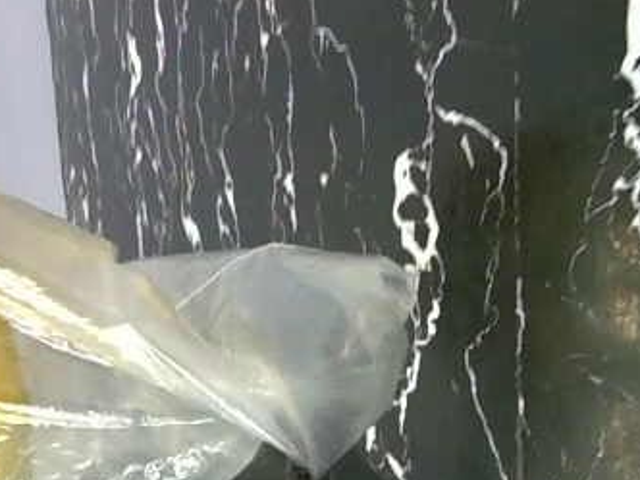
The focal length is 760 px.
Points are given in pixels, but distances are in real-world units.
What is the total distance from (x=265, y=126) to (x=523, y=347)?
0.619 ft

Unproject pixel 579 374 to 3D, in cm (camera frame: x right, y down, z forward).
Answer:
(7.6, 4.0, 21.9)

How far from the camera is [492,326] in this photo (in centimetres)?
24.9

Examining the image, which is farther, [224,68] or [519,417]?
[224,68]

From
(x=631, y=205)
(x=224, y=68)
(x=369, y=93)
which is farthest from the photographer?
(x=224, y=68)

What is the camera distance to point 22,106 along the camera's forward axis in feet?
2.522

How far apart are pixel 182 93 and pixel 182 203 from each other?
0.216ft

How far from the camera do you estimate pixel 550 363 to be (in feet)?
0.749

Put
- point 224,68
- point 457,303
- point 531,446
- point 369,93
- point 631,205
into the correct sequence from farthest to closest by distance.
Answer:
1. point 224,68
2. point 369,93
3. point 457,303
4. point 531,446
5. point 631,205

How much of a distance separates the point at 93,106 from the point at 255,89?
0.950 feet

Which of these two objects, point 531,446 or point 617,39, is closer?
point 617,39

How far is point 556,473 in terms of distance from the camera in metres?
0.228

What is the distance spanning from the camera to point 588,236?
0.704ft

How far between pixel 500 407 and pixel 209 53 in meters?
0.267

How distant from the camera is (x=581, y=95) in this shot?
0.706 ft

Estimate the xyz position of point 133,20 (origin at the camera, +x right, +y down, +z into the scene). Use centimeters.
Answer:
(-12.5, -14.6, 52.5)

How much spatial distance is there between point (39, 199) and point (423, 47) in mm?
602

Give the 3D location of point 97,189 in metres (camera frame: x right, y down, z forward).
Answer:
(-0.185, -0.041, 0.638)

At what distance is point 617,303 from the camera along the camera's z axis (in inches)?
8.14

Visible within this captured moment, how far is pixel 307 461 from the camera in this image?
0.358 feet

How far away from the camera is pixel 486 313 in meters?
0.251

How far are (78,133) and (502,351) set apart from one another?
0.525 meters

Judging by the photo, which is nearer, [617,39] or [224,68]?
[617,39]
